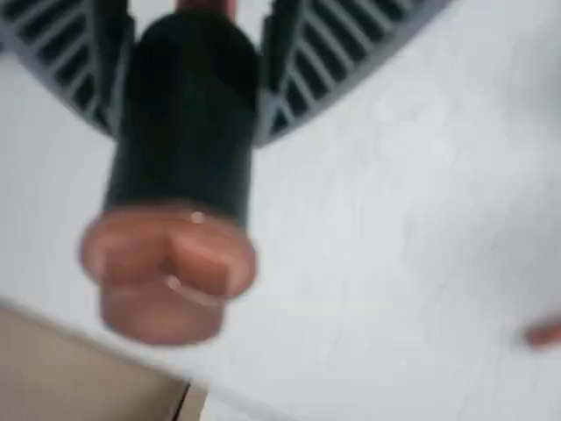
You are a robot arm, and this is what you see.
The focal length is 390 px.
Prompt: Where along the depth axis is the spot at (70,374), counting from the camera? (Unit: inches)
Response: around 10.8 inches

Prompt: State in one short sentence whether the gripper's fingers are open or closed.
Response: The gripper's fingers are closed around an object.

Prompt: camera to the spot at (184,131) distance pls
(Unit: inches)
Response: around 3.2 inches

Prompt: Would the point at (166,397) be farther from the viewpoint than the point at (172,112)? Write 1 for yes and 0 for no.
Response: 1

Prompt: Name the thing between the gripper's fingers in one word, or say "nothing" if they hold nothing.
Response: Cylinder

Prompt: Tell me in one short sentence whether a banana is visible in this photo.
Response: No, there is no banana in view.

